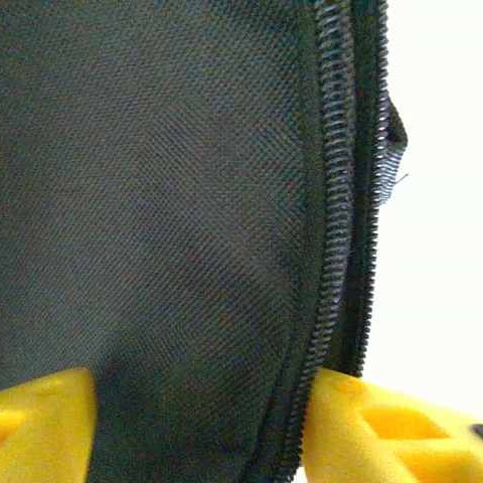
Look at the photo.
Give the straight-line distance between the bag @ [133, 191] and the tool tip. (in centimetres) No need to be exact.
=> 5 centimeters
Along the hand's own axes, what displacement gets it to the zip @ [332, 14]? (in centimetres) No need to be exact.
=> Right by 2 centimeters, up by 8 centimeters and forward by 1 centimeter
